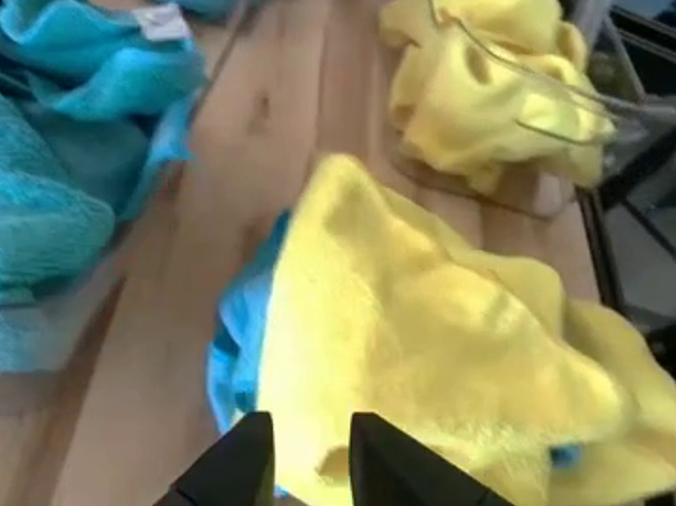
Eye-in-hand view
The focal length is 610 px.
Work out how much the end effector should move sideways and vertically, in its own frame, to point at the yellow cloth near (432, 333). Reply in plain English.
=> Aligning the claw with the yellow cloth near (432, 333) in the gripper frame takes 6.1 centimeters right and 3.1 centimeters down.
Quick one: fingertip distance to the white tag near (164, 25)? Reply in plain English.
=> Straight-line range from the fingertips to the white tag near (164, 25): 22.3 centimeters.
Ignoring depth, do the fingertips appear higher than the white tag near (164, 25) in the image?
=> No.
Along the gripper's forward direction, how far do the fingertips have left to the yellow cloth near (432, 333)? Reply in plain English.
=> The gripper's remaining advance to be level with the yellow cloth near (432, 333) is 14.7 centimeters.
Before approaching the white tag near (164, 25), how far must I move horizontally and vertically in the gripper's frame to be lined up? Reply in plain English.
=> In the end effector's frame, pointing the fingers straight at the white tag near (164, 25) calls for a shift of 5.3 centimeters left and 9.3 centimeters up.
